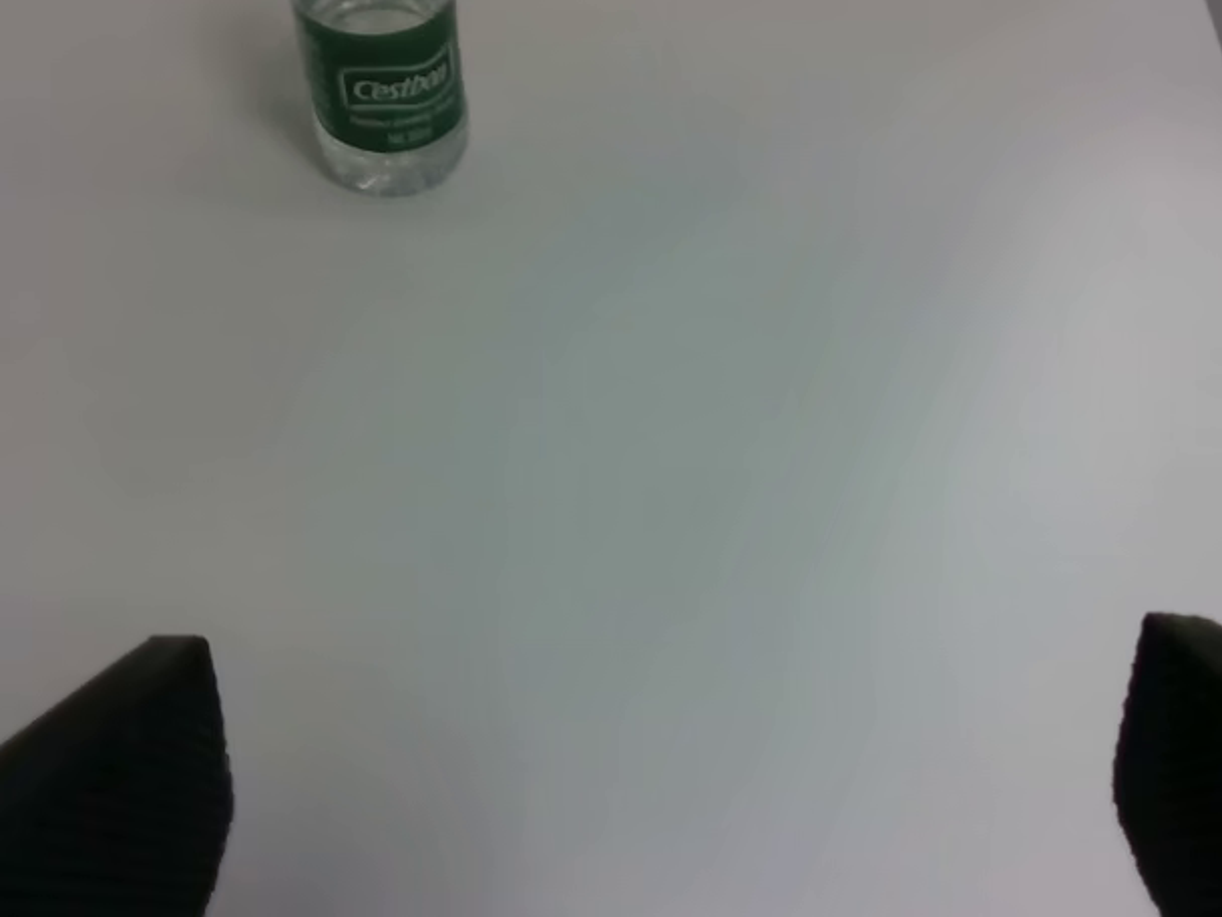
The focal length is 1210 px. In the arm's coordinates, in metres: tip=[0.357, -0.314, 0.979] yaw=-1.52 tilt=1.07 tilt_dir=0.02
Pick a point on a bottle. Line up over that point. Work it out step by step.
Bottle: at (372, 11)
Where the gripper would land: below the image
Error right in the image: about -0.083 m
Error up in the image: about 0.301 m
Image right, in the arm's axes = (cos(yaw), sin(yaw)) = (cos(-1.52), sin(-1.52)) = (0.051, -0.999)
Image up, in the arm's axes = (-sin(yaw), cos(yaw)) = (0.999, 0.051)
Move = error right * image right + error up * image up = -0.083 * (0.051, -0.999) + 0.301 * (0.999, 0.051) = (0.296, 0.098) m
Target = tip + move = (0.357, -0.314) + (0.296, 0.098) = (0.653, -0.216) m
Length of the move = sqrt(0.296^2 + 0.098^2) = 0.312 m
Lined up before moving (within 0.02 m)? 0.312 >= 0.02, so no
